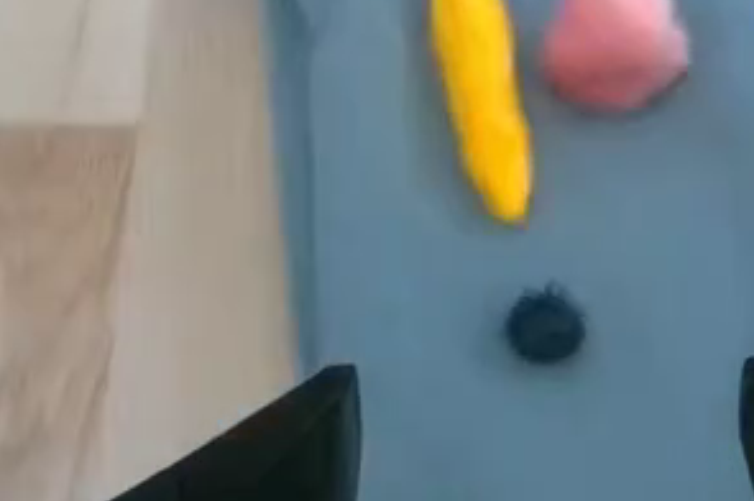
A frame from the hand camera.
Which side edge of the frame is the dark berry closest to: right or left? Return JSON. -> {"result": "right"}
Assuming grippers parked at each side edge of the image and the closer one picks things up, will the left gripper pick up the dark berry? Return JSON. -> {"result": "no"}
